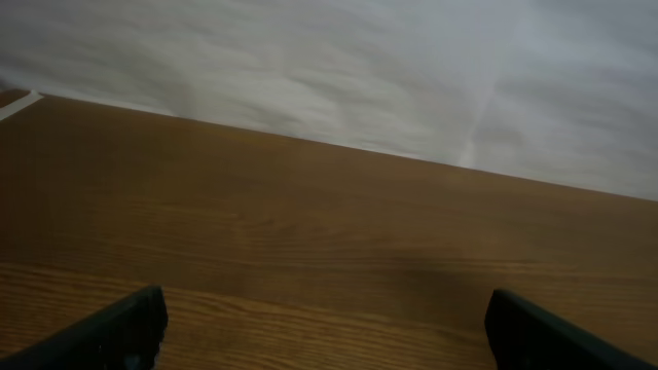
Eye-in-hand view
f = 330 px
- Of the spot at pixel [623, 300] and the spot at pixel [124, 124], which sits deeper in the scene?
- the spot at pixel [124, 124]
- Of the white wall located at [360, 71] and the spot at pixel [161, 325], which sits deeper in the scene?
- the white wall located at [360, 71]
- Of the spot at pixel [265, 94] and the spot at pixel [116, 270], which sits deeper in the scene?
- the spot at pixel [265, 94]
- Of the spot at pixel [407, 116] and the spot at pixel [535, 271], which sits deeper in the scene?
- the spot at pixel [407, 116]
- Roughly how far is the white wall located at [360, 71] from the spot at pixel [265, 94] in the actual scene?
- 173 millimetres
